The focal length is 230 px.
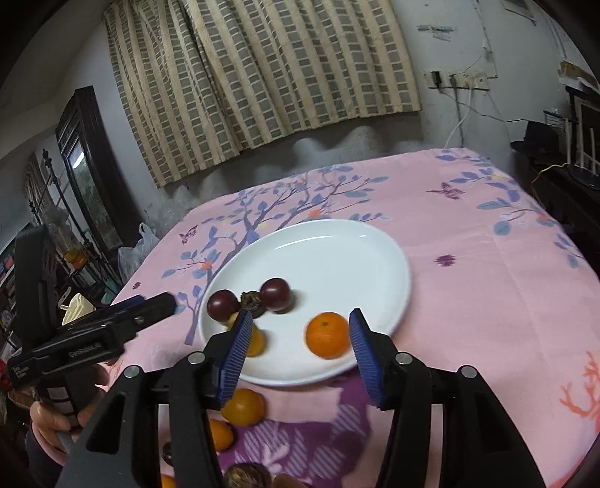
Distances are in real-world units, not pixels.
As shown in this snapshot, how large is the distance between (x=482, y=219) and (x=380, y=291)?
20.6cm

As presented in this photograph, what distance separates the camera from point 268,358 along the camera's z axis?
8.71 inches

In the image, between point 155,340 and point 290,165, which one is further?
point 290,165

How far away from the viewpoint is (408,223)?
12.90 inches

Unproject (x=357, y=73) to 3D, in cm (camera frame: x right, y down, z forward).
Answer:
(19.9, -65.3, 61.7)

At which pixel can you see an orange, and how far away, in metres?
[327,335], 0.188 metres

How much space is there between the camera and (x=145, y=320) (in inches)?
5.05

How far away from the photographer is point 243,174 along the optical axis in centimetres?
111.4

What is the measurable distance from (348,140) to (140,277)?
953 millimetres

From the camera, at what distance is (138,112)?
34.31 inches

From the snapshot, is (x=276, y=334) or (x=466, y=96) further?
(x=466, y=96)

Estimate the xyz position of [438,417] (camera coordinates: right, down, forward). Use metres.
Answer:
(0.108, 0.128, 0.125)

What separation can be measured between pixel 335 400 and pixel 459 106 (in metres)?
1.161

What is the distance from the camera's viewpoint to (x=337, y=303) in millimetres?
255

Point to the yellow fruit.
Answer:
(257,340)

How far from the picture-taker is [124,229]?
1254 millimetres

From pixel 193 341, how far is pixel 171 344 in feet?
0.157

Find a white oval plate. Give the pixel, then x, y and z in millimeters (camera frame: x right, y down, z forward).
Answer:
(338, 255), at (50, 0, 314)

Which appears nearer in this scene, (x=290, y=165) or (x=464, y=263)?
(x=464, y=263)

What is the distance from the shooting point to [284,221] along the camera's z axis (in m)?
0.444
